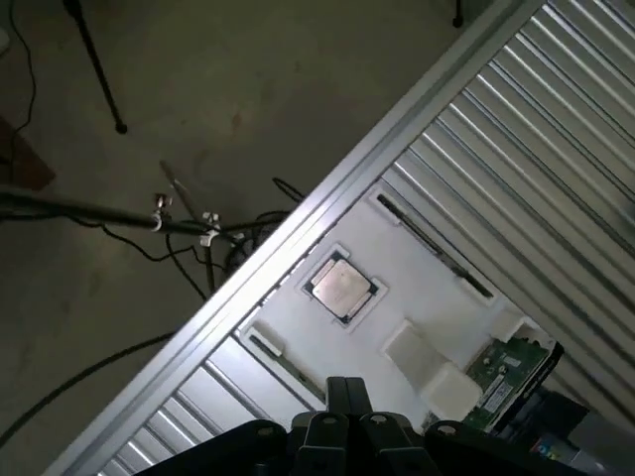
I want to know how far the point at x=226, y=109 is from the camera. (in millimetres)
1255
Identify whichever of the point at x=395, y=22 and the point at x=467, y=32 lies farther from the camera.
point at x=395, y=22
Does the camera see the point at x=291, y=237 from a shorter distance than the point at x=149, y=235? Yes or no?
yes
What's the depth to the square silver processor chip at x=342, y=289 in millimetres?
348
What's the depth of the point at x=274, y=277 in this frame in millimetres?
368
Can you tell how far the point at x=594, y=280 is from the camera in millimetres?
371
